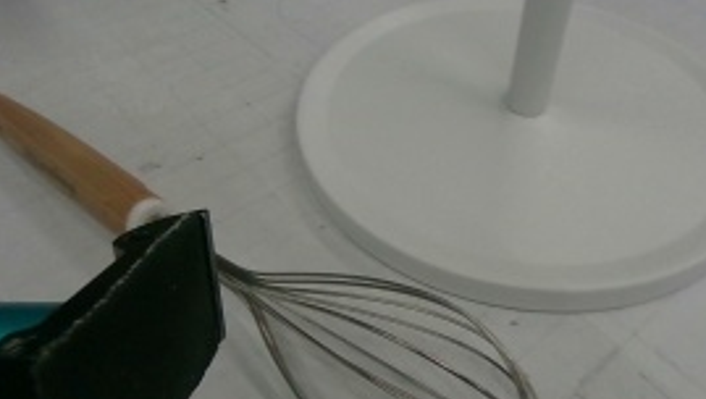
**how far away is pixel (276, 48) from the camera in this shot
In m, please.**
That's 0.315 m.

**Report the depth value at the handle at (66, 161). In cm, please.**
It's 22.7 cm away.

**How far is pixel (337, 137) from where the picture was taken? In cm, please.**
Pixel (337, 137) sits about 24.3 cm away.

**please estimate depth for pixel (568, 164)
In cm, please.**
That's 22.4 cm.

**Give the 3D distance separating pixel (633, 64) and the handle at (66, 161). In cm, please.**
25.6 cm

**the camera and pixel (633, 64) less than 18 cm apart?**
No.

